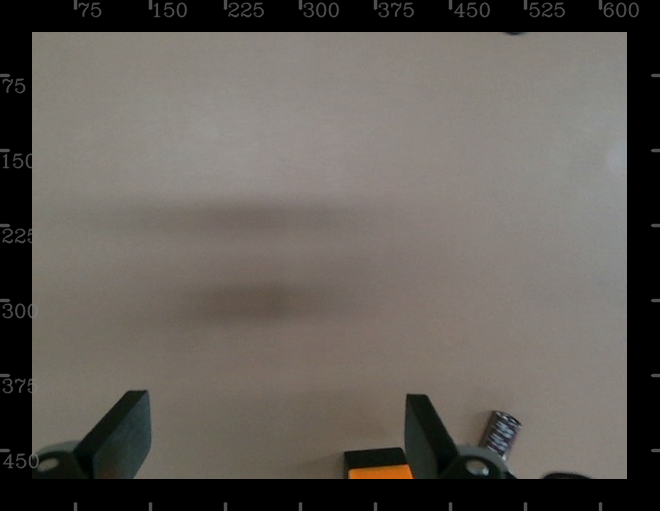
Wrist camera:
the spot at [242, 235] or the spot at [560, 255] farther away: the spot at [560, 255]
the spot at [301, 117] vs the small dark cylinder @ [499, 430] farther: the small dark cylinder @ [499, 430]
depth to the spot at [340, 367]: 19.0 inches
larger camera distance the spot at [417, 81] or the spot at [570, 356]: the spot at [570, 356]
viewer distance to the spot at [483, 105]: 17.8 inches
